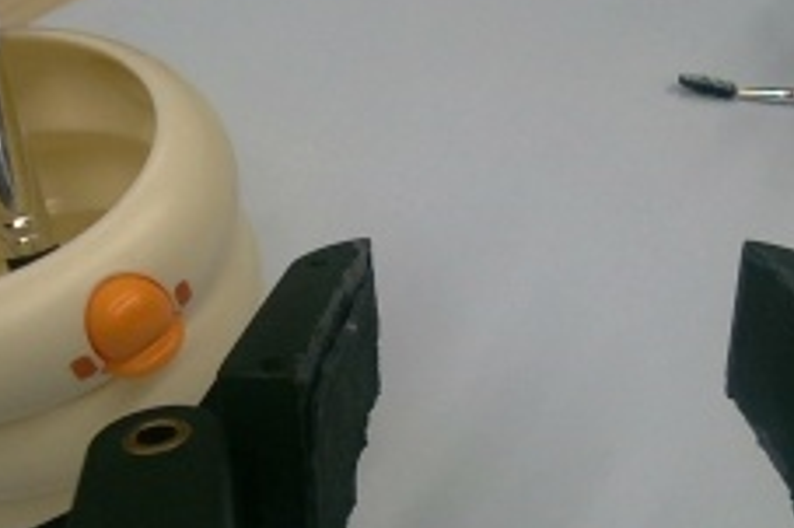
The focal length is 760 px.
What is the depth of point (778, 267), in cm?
9.1
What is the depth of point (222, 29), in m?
0.349
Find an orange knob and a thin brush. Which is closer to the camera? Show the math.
Orange knob: at (131, 319), depth ≈ 14.1 cm
Thin brush: at (708, 85), depth ≈ 34.0 cm
Comparison: 14.1 < 34.0
Closer to the camera: orange knob
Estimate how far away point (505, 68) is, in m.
0.347
